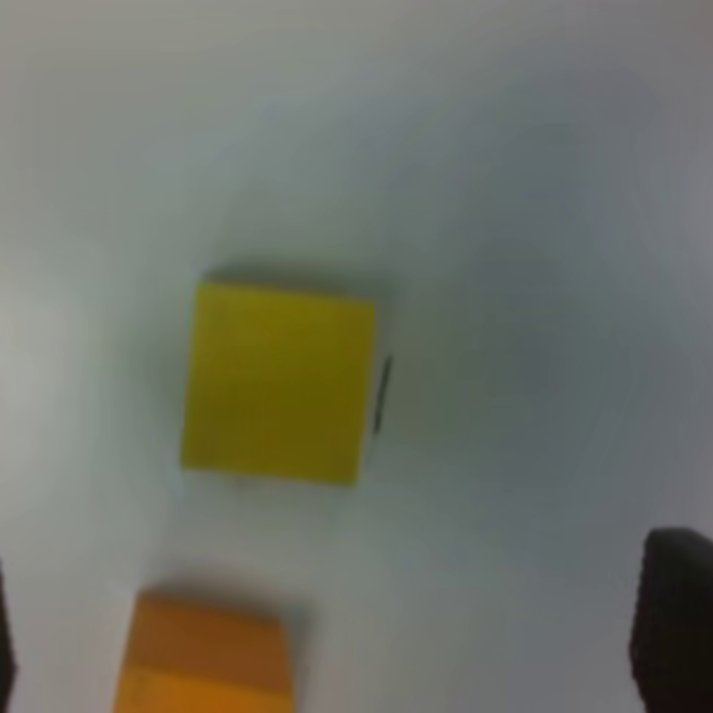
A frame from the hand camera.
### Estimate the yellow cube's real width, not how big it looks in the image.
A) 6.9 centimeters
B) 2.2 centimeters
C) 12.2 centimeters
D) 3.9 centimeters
D)

